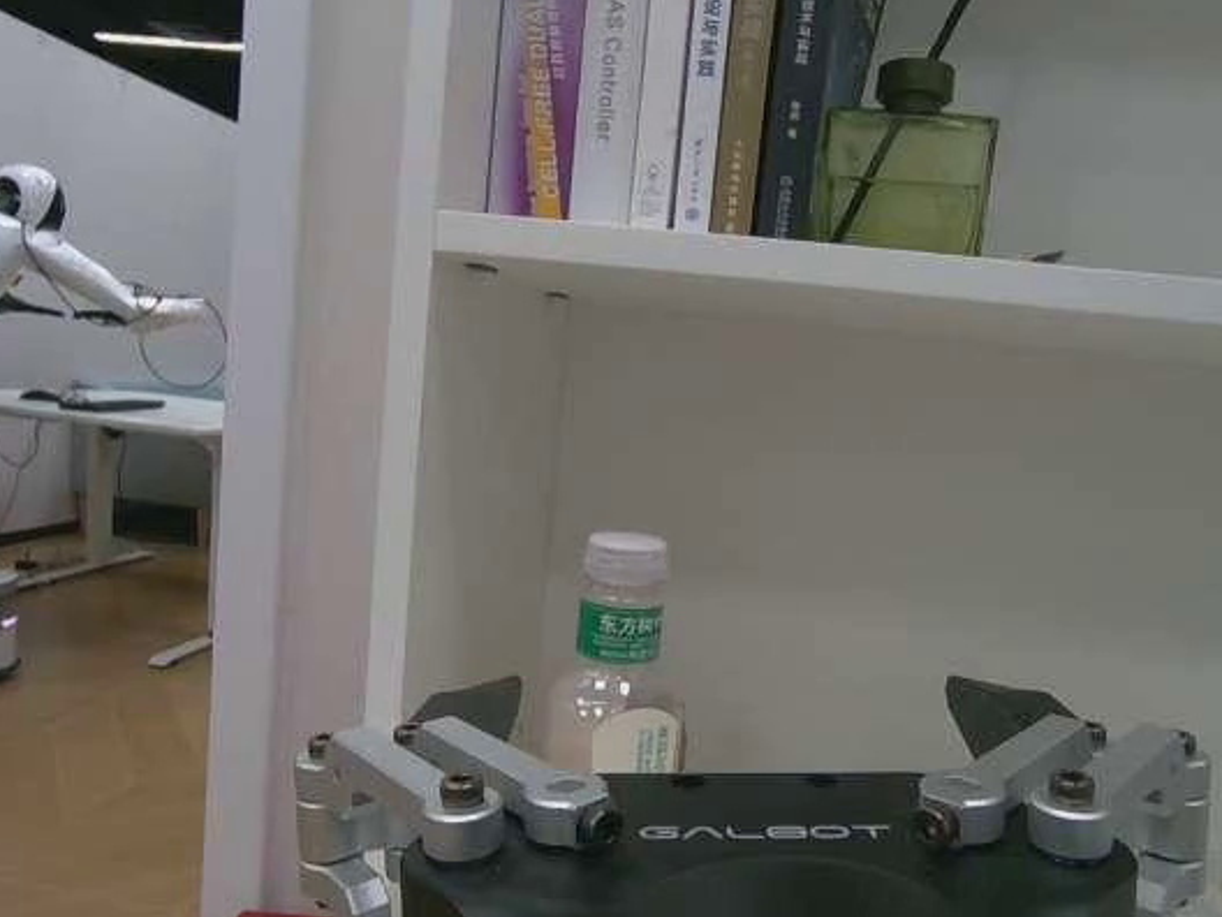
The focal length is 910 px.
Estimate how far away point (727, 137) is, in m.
0.430
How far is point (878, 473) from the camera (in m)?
0.621
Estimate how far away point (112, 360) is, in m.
3.798
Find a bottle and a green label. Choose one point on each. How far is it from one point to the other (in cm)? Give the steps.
Bottle: pixel (609, 725), depth ≈ 41.8 cm
Green label: pixel (621, 635), depth ≈ 42.8 cm
Offset in the image plane ≈ 4.0 cm
Depth offset = 42.8 - 41.8 = 1.0 cm
Total distance = √(offset in the image plane² + depth offset²) = √(4.0² + 1.0²) = 4.1 cm
